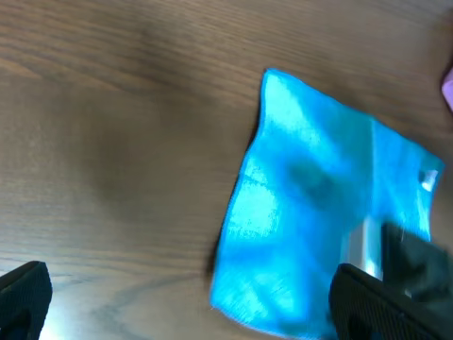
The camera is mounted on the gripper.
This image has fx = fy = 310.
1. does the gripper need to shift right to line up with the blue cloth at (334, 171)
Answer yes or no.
yes
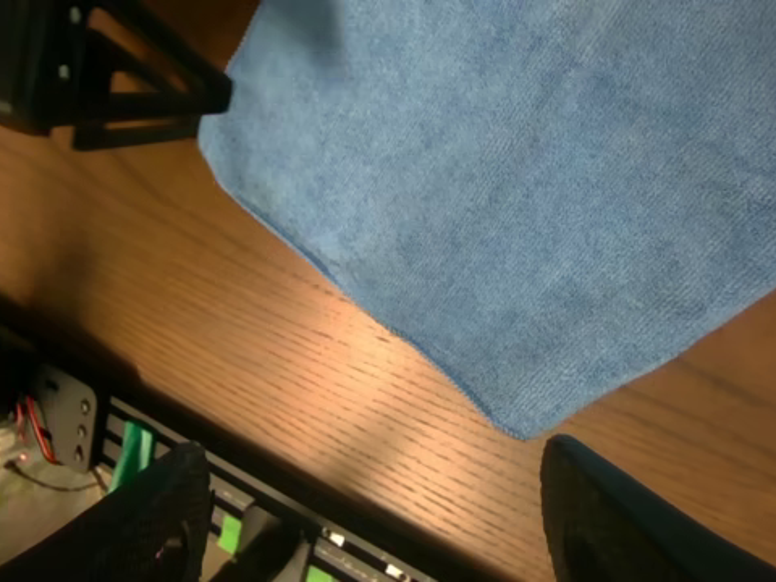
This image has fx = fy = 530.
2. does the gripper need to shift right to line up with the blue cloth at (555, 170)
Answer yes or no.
yes
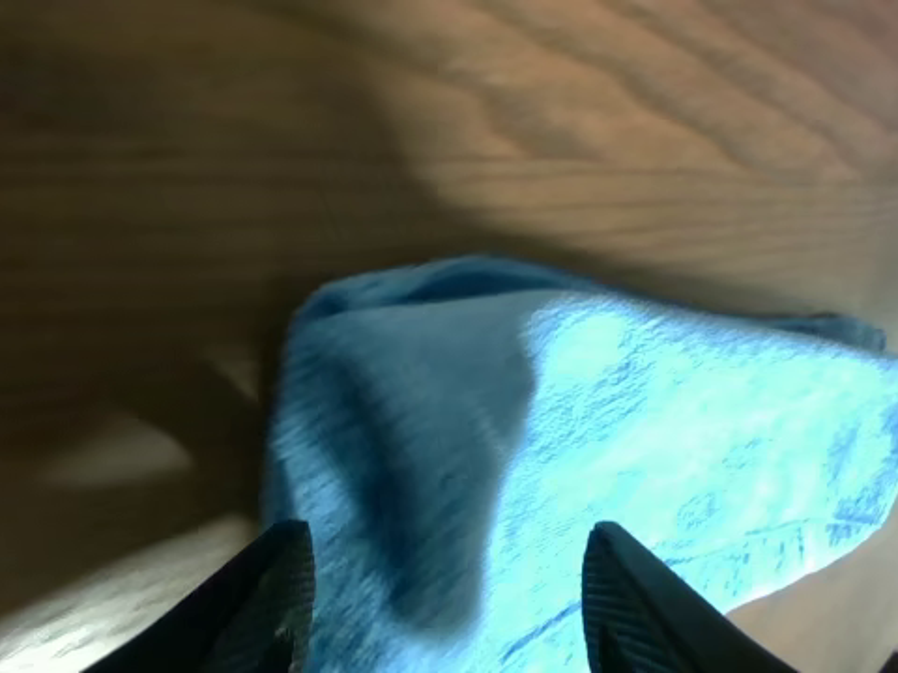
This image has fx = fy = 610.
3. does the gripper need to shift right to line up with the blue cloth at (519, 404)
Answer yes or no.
yes
